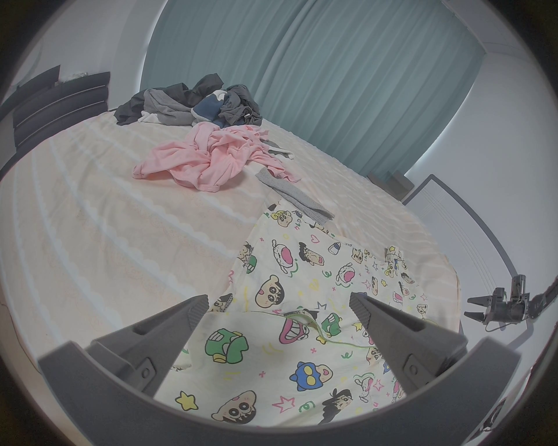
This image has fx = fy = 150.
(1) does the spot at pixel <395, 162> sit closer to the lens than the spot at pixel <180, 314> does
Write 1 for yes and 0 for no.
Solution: 0
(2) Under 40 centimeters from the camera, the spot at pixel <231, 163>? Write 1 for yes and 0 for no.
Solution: 1
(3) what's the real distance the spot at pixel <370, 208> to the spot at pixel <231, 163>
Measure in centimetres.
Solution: Somewhere around 67.3 centimeters.
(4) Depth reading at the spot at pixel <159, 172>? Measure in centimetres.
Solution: It's about 24.6 centimeters away.
